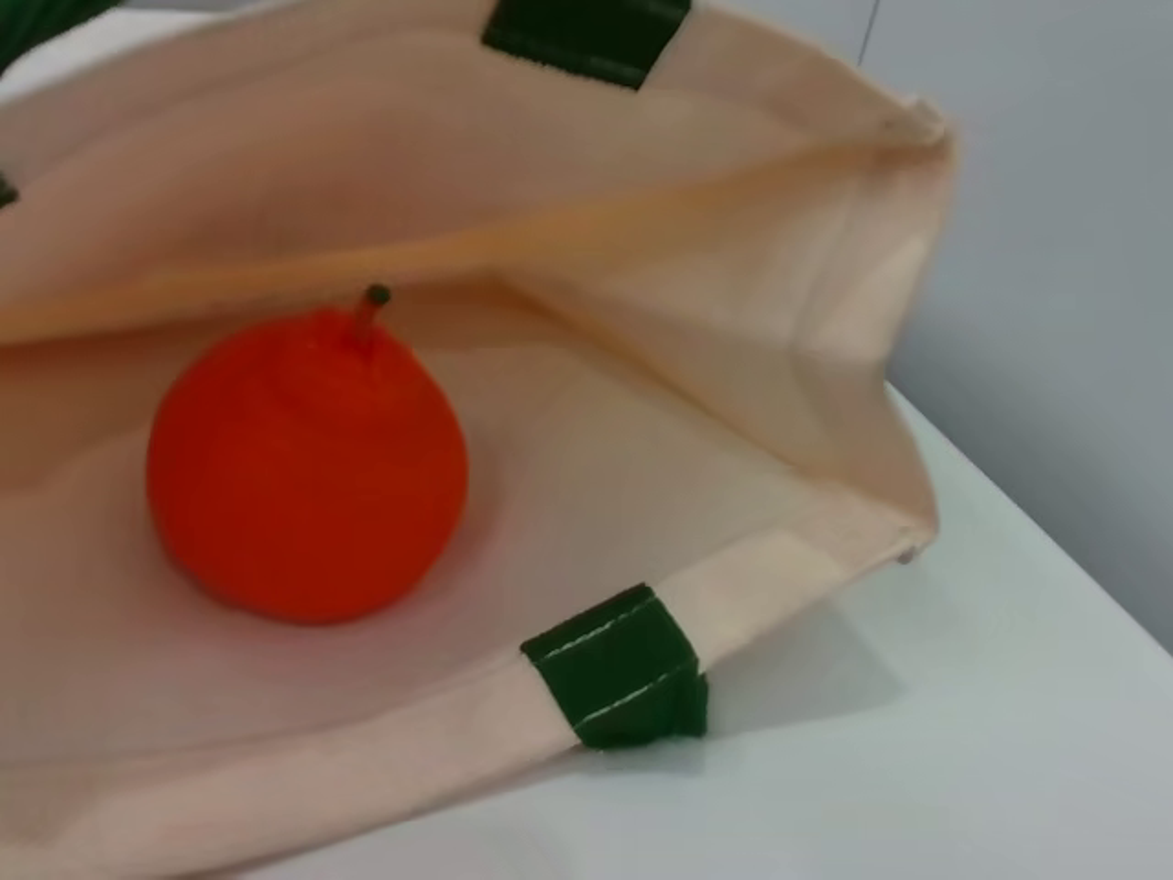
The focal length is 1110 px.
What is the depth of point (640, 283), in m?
0.380
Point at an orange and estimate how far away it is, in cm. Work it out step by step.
Location: (306, 459)
Opposite edges: (155, 522), (455, 421)
Size in the image = √((455 − 155)² + (522 − 421)²) = 317 px
Real size ≈ 8.2 cm
Distance = focal length × real size / size in the image = 1110 × 8.2 / 317 = 28.7 cm
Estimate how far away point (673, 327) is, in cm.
37.7
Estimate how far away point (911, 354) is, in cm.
50.5
